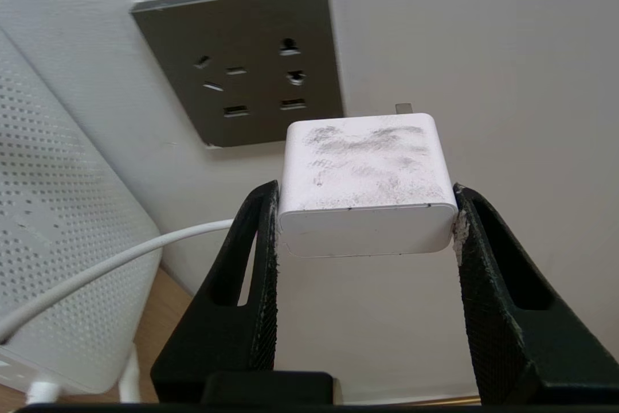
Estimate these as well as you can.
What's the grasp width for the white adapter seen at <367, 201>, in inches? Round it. 2
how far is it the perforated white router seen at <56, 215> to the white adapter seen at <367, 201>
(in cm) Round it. 17
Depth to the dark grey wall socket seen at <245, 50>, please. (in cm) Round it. 16
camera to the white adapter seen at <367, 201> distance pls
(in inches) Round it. 5
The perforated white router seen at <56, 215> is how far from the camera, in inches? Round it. 7
